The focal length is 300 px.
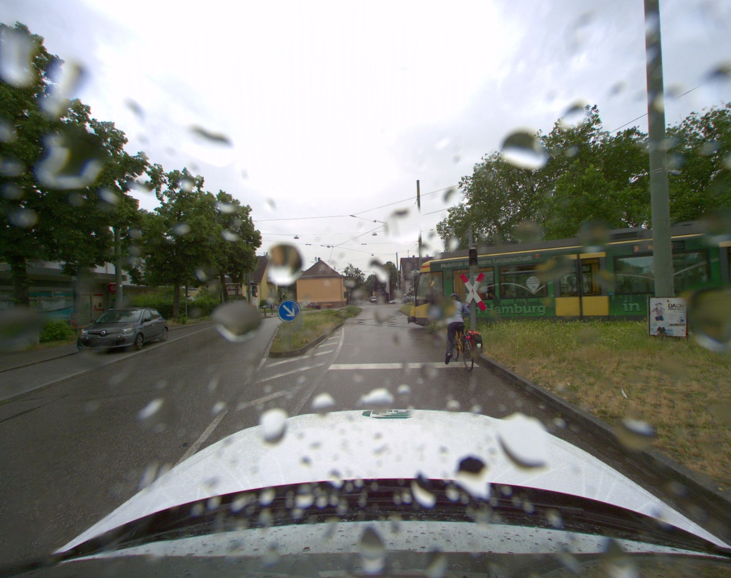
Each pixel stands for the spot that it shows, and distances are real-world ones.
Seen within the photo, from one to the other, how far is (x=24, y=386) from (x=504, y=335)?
1097cm

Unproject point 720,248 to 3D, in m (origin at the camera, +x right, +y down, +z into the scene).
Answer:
(12.34, -1.38, 9.74)

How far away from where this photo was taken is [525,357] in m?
6.19

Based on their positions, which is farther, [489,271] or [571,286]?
[489,271]

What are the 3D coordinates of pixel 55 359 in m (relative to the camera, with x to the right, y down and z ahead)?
(-9.66, 2.20, 9.96)

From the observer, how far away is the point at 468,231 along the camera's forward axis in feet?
99.0

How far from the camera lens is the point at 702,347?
5.61m

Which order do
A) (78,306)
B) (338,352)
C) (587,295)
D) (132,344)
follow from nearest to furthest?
(338,352) < (587,295) < (132,344) < (78,306)

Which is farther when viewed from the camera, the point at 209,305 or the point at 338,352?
the point at 209,305

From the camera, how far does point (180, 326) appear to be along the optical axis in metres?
21.7

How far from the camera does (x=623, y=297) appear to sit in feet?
30.4

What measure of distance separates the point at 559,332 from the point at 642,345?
1529mm

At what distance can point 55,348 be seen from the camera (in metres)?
12.3

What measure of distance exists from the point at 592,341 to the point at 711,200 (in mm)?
32390

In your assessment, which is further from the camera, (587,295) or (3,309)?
(3,309)

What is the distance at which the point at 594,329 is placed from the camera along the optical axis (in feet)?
22.9

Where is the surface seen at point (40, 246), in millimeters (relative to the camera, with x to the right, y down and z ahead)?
(-14333, -1818, 14268)

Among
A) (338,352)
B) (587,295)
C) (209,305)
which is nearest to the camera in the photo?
(338,352)

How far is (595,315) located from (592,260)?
1826mm

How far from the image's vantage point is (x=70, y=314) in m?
21.5

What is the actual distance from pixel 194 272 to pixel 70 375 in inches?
646

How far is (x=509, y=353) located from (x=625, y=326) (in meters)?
3.84

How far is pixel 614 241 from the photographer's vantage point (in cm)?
970
